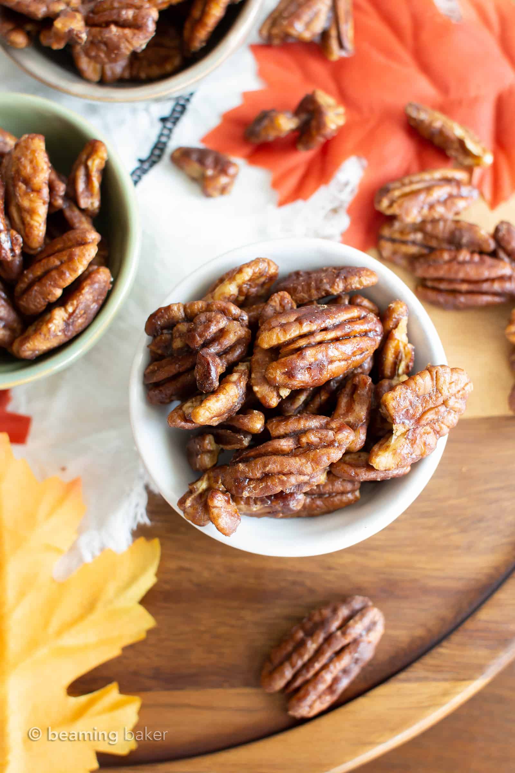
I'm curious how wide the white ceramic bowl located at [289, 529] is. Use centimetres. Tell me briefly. Somewhere near 8.7 cm.
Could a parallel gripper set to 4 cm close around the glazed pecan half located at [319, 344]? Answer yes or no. Yes
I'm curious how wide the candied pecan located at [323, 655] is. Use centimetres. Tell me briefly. 2.4 cm wide.
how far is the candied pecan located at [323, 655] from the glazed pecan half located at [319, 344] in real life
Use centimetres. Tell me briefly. Close to 10.3 cm.
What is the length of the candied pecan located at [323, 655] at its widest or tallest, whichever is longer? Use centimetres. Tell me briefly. Roughly 4.2 cm.
